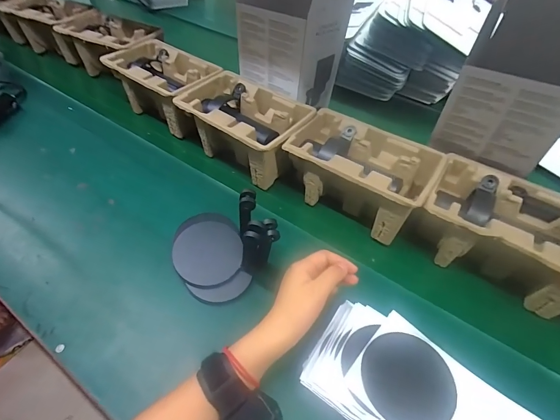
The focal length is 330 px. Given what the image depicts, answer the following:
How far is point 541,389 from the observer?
407 mm

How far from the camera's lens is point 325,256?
374 mm

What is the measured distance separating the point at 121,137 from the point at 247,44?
30.7 cm

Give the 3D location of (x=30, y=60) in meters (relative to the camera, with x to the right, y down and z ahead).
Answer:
(-0.811, -0.484, 1.013)

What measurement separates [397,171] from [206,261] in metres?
0.33

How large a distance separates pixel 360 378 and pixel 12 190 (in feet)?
2.02

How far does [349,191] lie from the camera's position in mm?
551

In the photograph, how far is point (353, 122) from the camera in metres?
0.57

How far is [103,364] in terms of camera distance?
39.3 centimetres

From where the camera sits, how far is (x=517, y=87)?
0.45 m

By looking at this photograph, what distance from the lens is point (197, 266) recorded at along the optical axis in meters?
0.45

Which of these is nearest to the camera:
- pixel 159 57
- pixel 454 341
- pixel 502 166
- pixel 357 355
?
pixel 357 355

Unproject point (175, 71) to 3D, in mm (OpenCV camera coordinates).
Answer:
(-230, -301, 698)

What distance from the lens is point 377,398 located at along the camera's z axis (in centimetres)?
35.0

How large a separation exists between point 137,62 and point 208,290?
0.53 metres

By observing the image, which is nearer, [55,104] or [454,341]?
[454,341]

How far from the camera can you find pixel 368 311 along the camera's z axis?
40.1 cm

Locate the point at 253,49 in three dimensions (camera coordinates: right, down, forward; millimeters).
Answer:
(-51, -300, 607)

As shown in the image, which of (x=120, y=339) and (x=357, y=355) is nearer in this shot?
(x=357, y=355)

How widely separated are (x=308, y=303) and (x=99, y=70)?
794mm

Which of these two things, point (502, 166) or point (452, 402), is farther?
point (502, 166)

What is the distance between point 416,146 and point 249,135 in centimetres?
26.8

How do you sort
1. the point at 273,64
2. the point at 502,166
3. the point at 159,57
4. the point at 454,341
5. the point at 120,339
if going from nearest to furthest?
the point at 120,339, the point at 454,341, the point at 502,166, the point at 273,64, the point at 159,57
